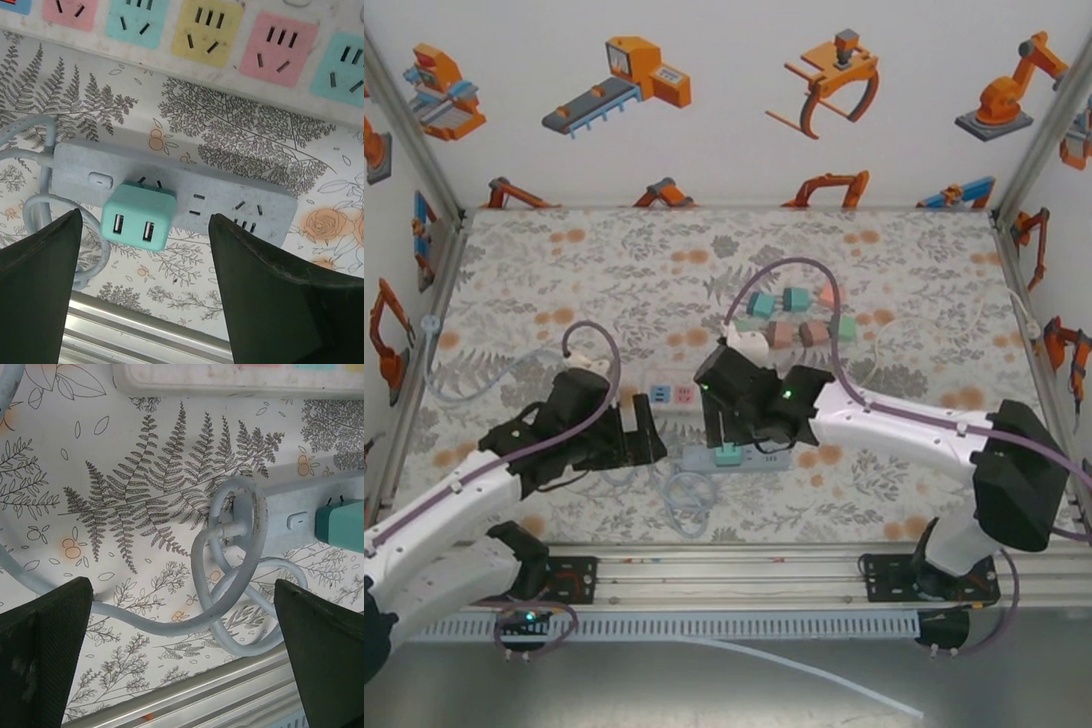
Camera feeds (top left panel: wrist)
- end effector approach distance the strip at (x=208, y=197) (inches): 1.7
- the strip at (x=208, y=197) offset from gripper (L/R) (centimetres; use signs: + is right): +4.2
